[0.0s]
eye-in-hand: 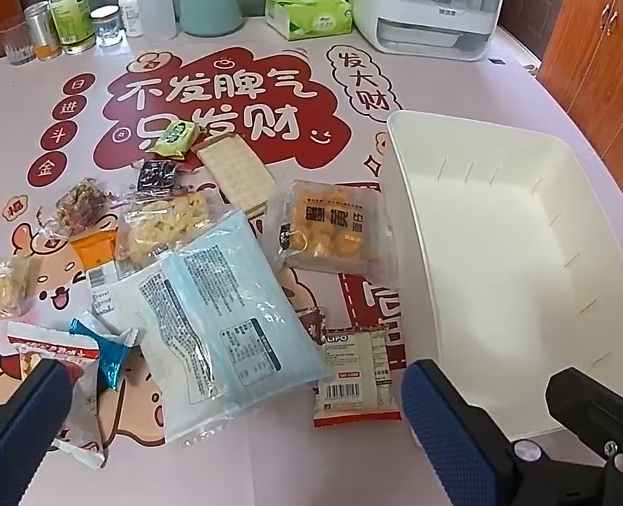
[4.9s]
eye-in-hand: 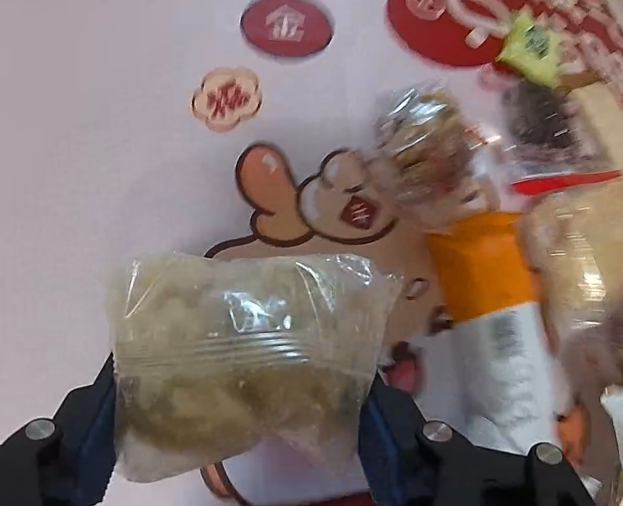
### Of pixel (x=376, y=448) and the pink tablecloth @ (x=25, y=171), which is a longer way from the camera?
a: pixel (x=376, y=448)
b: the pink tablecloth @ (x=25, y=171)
b: the pink tablecloth @ (x=25, y=171)

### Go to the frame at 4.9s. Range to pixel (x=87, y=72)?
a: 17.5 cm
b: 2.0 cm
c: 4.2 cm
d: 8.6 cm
a: 17.5 cm

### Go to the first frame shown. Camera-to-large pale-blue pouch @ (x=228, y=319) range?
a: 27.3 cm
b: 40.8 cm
a: 27.3 cm

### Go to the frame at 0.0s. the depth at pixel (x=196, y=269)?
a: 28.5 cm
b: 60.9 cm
a: 28.5 cm

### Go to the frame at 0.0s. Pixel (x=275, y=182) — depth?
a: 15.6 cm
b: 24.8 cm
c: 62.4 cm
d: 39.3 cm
d: 39.3 cm

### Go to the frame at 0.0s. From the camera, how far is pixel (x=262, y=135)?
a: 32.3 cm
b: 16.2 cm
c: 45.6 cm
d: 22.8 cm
c: 45.6 cm

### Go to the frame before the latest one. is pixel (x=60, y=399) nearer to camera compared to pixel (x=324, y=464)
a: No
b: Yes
b: Yes

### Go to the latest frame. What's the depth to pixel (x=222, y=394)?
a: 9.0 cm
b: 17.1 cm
a: 9.0 cm

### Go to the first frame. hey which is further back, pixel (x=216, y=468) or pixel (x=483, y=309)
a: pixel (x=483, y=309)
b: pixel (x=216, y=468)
a: pixel (x=483, y=309)

